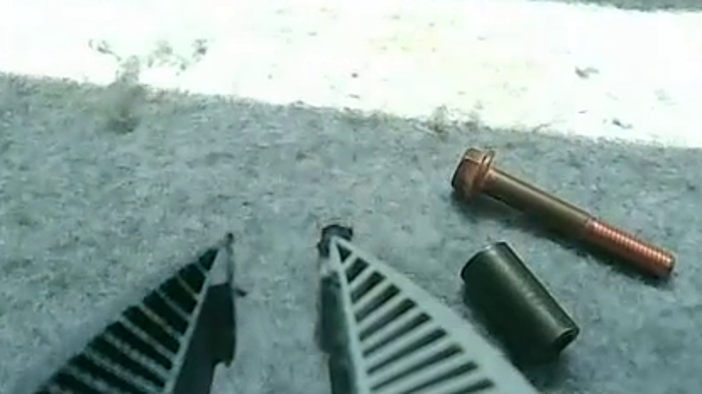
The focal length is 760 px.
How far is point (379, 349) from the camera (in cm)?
9.9
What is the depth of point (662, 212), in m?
0.272
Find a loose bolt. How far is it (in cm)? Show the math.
Pixel: (562, 215)
Edges: (456, 167), (674, 256)
Apparent size = √((674 - 456)² + (256 - 167)²) = 235 px
Actual size ≈ 7.5 cm
Depth = focal length × actual size / apparent size = 760 × 7.5 / 235 = 24.3 cm
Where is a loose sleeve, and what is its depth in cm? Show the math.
Pixel: (520, 303)
Edges: (490, 328), (540, 283)
Apparent size = √((540 - 490)² + (328 - 283)²) = 67 px
Actual size ≈ 2.1 cm
Depth = focal length × actual size / apparent size = 760 × 2.1 / 67 = 23.8 cm
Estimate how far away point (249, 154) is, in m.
0.283
